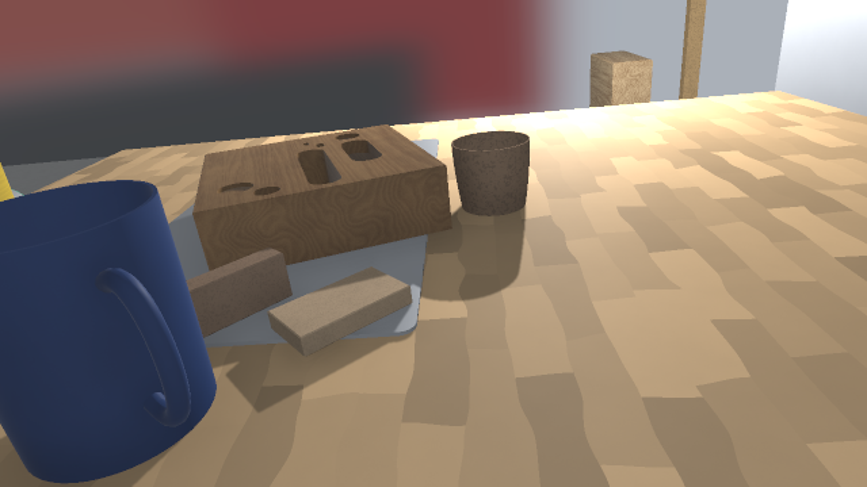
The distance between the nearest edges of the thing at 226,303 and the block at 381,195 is 4.0 cm.
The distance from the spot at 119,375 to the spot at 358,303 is 14.4 cm.
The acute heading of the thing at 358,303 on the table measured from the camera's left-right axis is 40°.
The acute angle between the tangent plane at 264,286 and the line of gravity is 0°.
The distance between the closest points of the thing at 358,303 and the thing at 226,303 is 2.9 cm.
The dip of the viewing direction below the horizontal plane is 24°.
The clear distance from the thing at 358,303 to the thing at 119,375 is 4.5 cm.
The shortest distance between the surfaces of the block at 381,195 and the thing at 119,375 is 10.1 cm.
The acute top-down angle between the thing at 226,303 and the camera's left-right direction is 45°.
